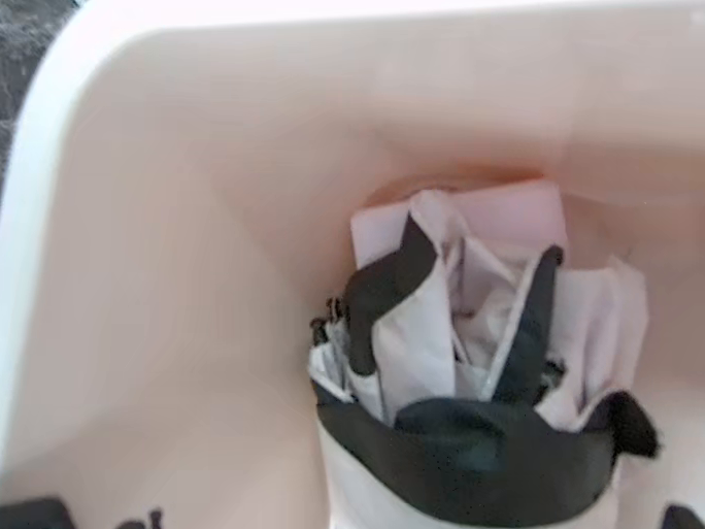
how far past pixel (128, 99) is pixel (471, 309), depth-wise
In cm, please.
3.4 cm
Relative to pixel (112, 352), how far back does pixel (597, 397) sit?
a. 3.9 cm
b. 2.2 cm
b.
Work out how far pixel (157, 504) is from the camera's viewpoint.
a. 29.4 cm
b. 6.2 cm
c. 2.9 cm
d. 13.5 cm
d.
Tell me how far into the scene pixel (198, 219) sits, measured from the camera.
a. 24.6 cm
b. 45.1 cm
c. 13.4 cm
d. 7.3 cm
c.
